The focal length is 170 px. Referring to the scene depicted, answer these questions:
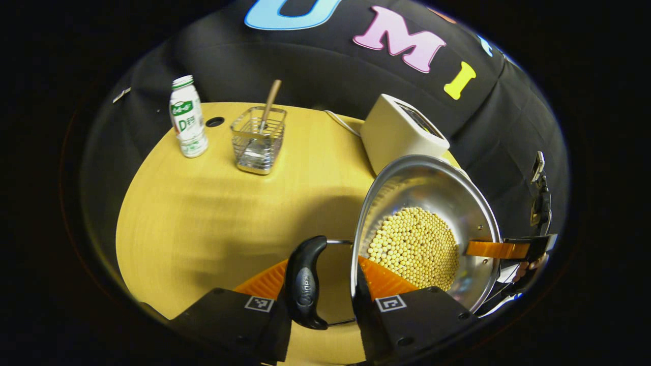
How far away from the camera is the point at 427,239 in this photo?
207mm

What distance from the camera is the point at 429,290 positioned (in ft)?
0.200

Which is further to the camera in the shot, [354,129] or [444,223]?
[354,129]

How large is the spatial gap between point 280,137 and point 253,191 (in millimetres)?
128

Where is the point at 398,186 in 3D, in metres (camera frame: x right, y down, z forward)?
(0.092, 0.000, 0.207)

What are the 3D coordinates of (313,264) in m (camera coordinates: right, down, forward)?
(-0.011, 0.062, 0.105)

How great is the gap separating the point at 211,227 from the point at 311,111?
0.491 m

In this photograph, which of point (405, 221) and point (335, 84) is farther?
point (335, 84)

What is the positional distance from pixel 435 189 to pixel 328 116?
0.435 meters

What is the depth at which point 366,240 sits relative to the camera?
182 mm

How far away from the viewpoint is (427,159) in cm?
19.9

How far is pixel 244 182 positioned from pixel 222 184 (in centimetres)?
4.2

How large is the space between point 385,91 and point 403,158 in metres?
0.574

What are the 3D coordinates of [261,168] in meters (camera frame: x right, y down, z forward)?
(-0.119, -0.038, 0.273)

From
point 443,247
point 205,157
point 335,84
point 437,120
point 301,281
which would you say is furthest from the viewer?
point 437,120

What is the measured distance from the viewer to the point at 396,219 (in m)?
0.215

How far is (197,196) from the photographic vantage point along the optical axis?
0.709 ft

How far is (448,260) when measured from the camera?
0.193 m

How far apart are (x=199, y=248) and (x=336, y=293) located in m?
0.216

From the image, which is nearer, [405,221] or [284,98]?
[405,221]

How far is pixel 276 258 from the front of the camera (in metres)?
0.208

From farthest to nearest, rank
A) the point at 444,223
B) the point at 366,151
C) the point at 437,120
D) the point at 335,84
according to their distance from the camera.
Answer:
the point at 437,120 > the point at 335,84 > the point at 366,151 > the point at 444,223

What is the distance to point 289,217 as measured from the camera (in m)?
0.259
